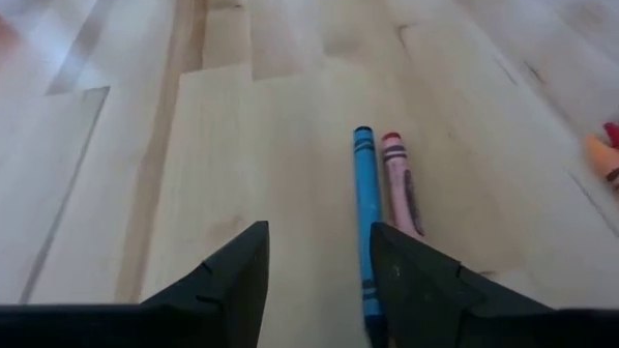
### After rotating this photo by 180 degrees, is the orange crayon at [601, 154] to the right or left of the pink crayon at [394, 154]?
left

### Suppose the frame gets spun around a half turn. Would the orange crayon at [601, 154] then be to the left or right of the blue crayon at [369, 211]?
left

